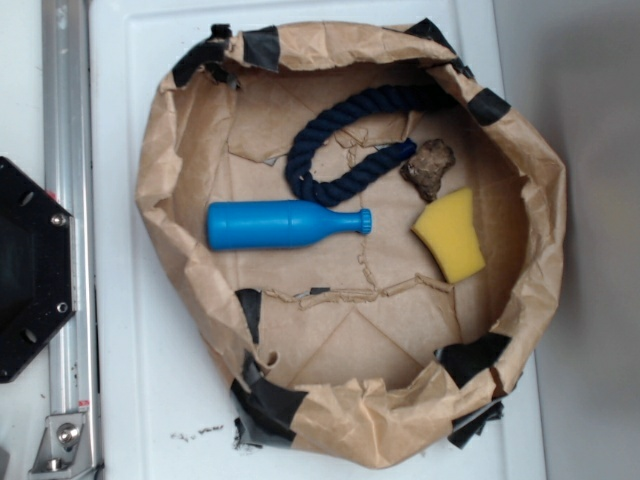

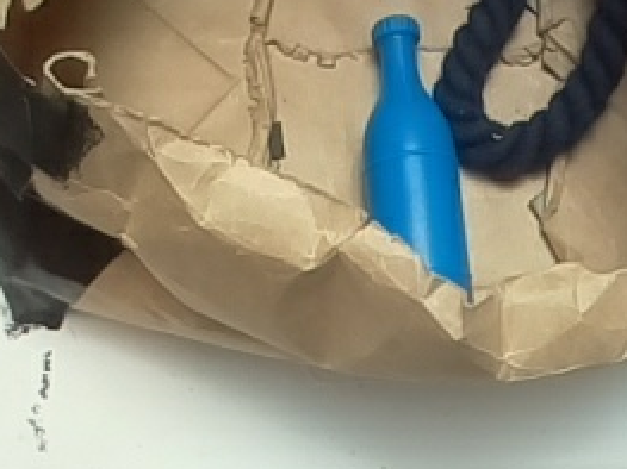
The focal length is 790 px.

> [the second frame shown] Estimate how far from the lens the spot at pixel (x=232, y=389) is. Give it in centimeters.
28.5
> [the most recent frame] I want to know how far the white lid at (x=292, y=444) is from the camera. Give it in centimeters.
28.0
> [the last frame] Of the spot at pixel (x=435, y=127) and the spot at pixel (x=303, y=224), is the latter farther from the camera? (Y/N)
N
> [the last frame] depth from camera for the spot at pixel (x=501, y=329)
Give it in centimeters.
19.3
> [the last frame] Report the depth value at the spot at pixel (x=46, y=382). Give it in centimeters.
28.7
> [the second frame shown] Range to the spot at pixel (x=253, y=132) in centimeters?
30.1
